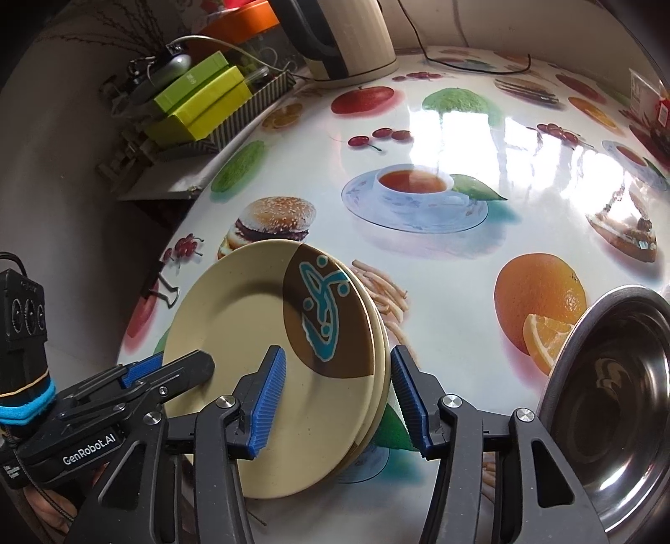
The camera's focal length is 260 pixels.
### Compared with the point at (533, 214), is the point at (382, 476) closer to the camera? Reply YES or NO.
YES

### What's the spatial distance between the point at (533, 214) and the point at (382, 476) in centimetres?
18.3

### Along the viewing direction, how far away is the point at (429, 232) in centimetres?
15.4

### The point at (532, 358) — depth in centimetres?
10.1

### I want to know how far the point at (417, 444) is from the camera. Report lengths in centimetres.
6.7

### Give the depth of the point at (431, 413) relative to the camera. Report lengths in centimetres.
6.9

